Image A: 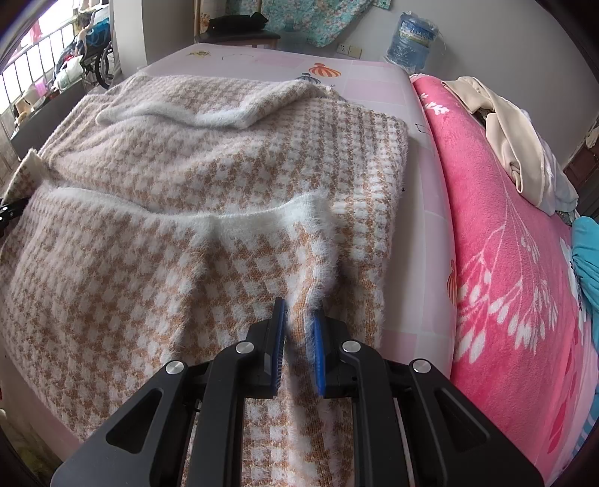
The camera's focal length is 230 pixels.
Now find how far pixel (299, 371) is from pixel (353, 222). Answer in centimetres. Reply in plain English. The distance is about 8.9 cm.
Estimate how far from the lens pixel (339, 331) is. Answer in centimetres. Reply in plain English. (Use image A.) It's about 8.8 cm away.
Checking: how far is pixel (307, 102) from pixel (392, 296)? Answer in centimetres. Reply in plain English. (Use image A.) I'd say 18.9 cm.
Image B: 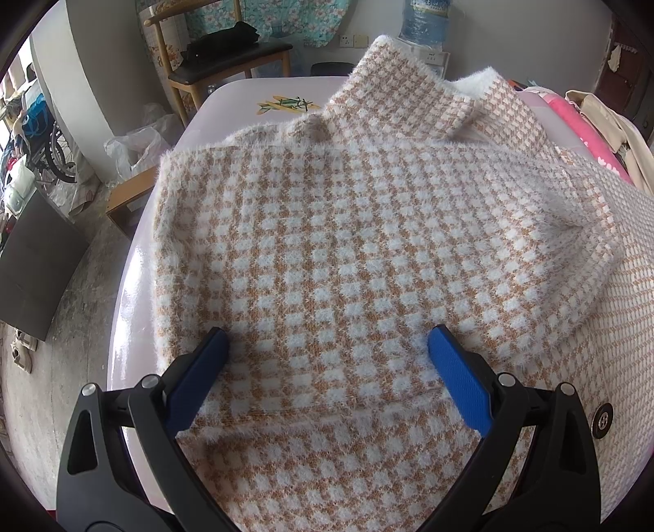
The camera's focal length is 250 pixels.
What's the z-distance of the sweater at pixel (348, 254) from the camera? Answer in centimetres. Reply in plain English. Estimated at 12.9 cm.
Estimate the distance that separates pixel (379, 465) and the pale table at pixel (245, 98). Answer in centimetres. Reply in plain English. roughly 36.7 cm
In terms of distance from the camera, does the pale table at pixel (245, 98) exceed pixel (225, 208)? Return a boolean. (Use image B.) True
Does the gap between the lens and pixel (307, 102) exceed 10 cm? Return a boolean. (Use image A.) True
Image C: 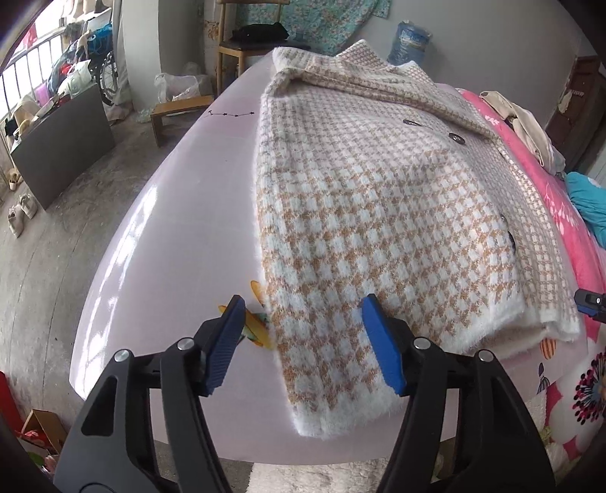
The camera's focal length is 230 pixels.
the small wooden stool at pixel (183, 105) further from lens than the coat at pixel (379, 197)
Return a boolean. True
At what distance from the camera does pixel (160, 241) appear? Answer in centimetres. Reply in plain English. Maybe 13.3 cm.
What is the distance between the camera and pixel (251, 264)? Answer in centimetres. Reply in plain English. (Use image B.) That's 12.3 cm.
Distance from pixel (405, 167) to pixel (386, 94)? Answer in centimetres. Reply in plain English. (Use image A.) approx 20.1 cm
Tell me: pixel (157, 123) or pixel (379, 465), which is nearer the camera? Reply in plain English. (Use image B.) Pixel (379, 465) is nearer.
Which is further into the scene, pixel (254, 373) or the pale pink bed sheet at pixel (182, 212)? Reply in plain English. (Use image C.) The pale pink bed sheet at pixel (182, 212) is the more distant one.
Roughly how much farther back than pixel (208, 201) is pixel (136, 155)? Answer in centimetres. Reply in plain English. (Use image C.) Roughly 69.5 cm.
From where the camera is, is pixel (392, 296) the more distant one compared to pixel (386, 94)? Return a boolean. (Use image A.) False
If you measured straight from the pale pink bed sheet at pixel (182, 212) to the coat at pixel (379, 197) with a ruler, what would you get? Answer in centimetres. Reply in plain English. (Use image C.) The distance is about 13.5 cm.
